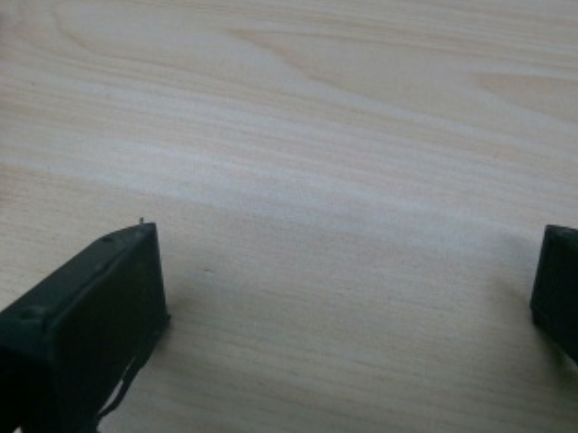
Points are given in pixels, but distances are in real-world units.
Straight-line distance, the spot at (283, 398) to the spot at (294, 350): 1.1 centimetres.
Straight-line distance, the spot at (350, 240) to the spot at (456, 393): 4.3 centimetres.
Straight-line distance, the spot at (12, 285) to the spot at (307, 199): 7.9 centimetres.
